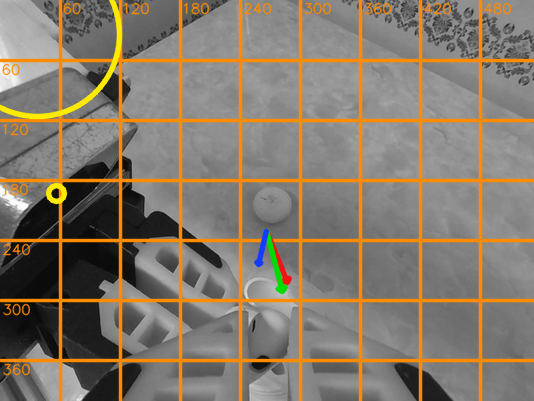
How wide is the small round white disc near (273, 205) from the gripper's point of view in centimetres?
5

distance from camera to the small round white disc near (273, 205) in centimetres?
42

